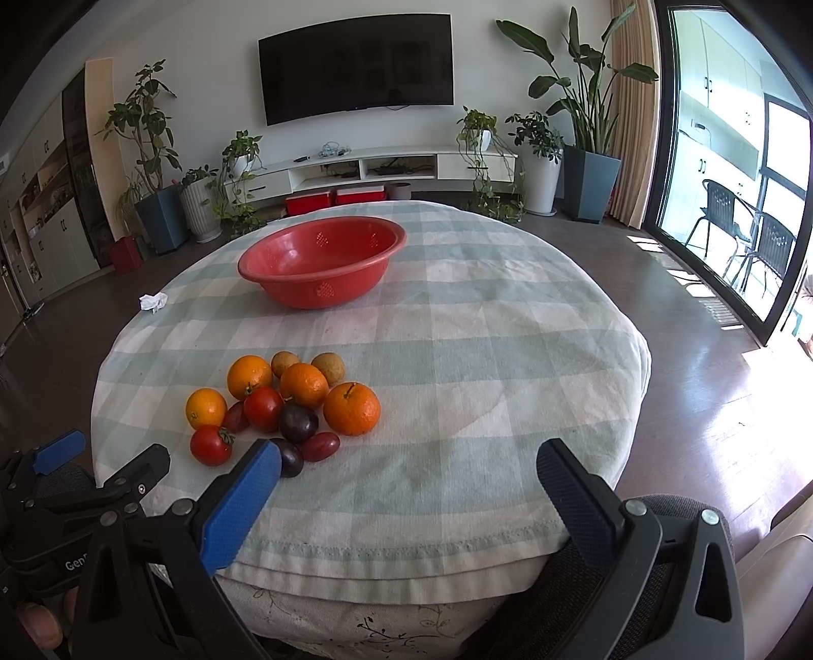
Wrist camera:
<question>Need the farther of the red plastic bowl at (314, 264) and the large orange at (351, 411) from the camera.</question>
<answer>The red plastic bowl.</answer>
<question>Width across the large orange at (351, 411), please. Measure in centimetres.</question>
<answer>Approx. 3.9 centimetres.</answer>
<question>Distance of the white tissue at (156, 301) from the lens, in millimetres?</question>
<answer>Approx. 359 millimetres.</answer>
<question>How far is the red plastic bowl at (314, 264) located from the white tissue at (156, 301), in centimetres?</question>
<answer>Approx. 26.5 centimetres.</answer>
